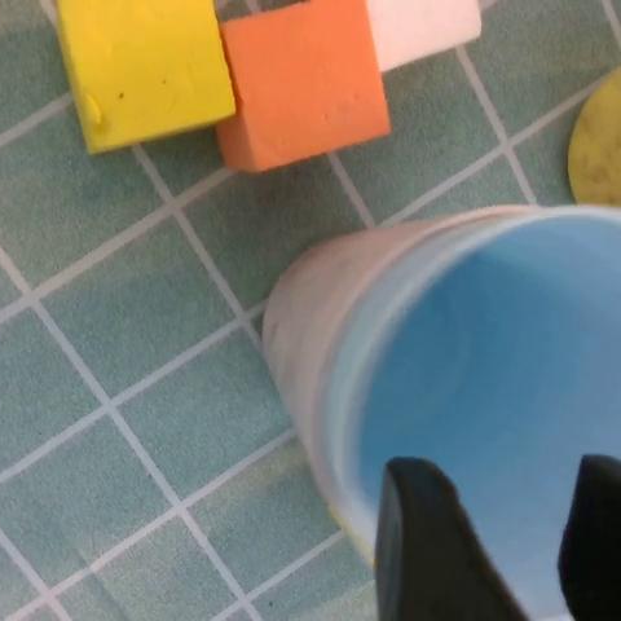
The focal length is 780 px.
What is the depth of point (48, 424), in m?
0.231
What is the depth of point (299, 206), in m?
0.235
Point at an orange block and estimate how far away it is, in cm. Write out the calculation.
Position in the image: (300, 58)
Opposite edges: (236, 96), (376, 65)
Apparent span = sqrt((376 - 236)^2 + (96 - 65)^2) = 143 px
Actual span ≈ 3.4 cm
Depth = focal length * actual span / apparent span = 780 * 3.4 / 143 = 18.5 cm
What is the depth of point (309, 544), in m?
0.253
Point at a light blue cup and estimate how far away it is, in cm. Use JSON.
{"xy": [472, 361], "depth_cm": 21.5}
